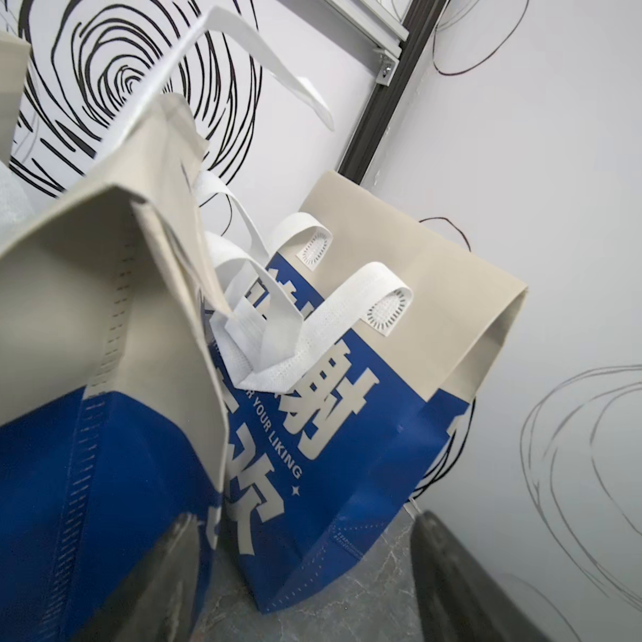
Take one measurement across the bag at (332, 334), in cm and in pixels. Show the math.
Real span ≈ 22.9 cm
Edge pixels: (228, 513), (403, 214)
Span in the image = sqrt((403 - 228)^2 + (513 - 214)^2) = 346 px
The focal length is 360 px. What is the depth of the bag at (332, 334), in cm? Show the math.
Distance = focal length * real span / span in the image = 360 * 22.9 / 346 = 23.8 cm
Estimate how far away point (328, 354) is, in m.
0.236
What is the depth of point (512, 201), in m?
0.395
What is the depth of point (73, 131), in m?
0.392
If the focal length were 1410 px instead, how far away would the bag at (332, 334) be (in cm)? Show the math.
Distance = focal length * real span / span in the image = 1410 * 22.9 / 346 = 93.3 cm
